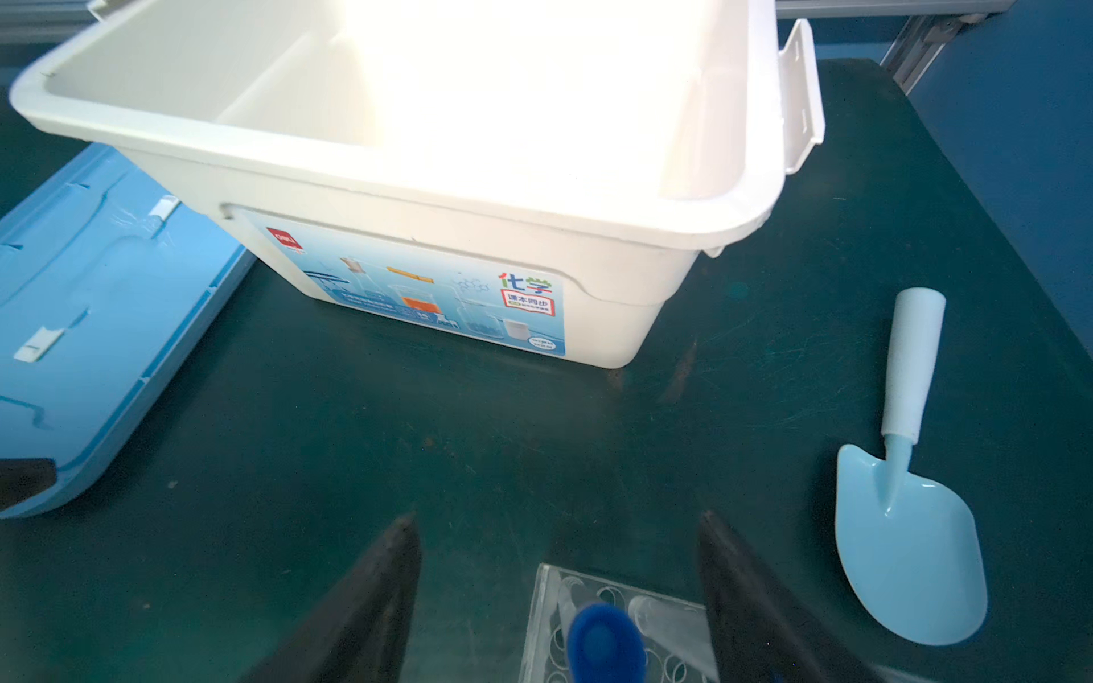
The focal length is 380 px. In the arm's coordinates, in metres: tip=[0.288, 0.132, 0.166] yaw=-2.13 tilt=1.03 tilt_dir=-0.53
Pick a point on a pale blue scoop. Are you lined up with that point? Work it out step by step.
Pale blue scoop: at (912, 533)
Spot straight below the gripper: (560, 553)
Error right in the image ≈ 0.201 m
Error up in the image ≈ 0.007 m
Image right, in the arm's axes = (cos(yaw), sin(yaw)) = (cos(-2.13), sin(-2.13)) = (-0.531, -0.848)
Image up, in the arm's axes = (-sin(yaw), cos(yaw)) = (0.848, -0.531)
Move = error right · image right + error up · image up = 0.201 · (-0.531, -0.848) + 0.007 · (0.848, -0.531) = (-0.101, -0.174) m
Target = tip + move = (0.288, 0.132) + (-0.101, -0.174) = (0.187, -0.042) m
Length of the move = √((-0.101)² + (-0.174)²) = 0.201 m
Lined up (within 0.02 m)? 0.201 ≥ 0.02, so no
